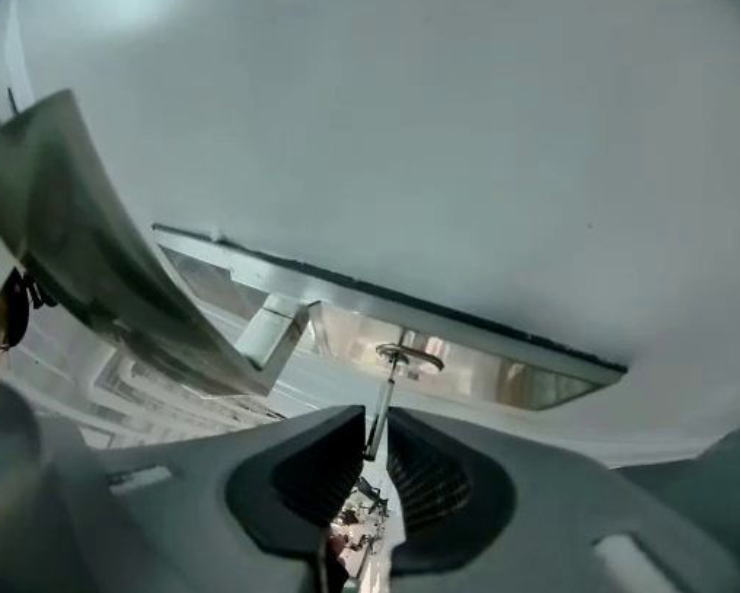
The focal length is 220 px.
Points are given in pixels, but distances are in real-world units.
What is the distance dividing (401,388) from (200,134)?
211mm

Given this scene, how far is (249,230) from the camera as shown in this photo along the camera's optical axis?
0.289 ft

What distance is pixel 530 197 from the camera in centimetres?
4.3

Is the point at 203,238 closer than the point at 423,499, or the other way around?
the point at 423,499

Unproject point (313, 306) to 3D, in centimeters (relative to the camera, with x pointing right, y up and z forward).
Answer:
(-2.5, -0.5, 9.7)

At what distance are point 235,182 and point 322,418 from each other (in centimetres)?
10.0

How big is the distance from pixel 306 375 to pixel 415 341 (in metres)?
0.171

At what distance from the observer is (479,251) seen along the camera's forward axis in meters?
0.061

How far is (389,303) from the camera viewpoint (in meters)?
0.091

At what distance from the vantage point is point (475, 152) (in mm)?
41

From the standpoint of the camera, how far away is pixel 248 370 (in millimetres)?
87

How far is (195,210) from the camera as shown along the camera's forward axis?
0.088 meters

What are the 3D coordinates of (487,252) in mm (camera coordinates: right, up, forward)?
(35, 13, 60)

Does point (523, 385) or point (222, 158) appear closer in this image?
point (222, 158)

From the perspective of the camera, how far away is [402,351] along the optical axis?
117 mm

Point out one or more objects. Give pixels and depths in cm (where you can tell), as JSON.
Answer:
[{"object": "keyhole", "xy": [411, 353], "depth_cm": 11.5}, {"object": "lever handle", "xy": [101, 258]}, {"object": "key", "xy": [385, 413]}]
